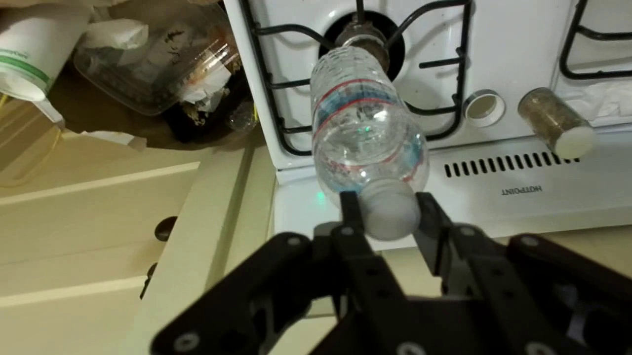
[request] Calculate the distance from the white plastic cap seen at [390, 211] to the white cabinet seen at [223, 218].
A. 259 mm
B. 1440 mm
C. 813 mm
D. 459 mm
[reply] D. 459 mm
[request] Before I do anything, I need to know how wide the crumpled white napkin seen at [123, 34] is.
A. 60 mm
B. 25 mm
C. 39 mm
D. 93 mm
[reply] C. 39 mm
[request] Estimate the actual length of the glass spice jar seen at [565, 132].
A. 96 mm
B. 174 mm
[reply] A. 96 mm
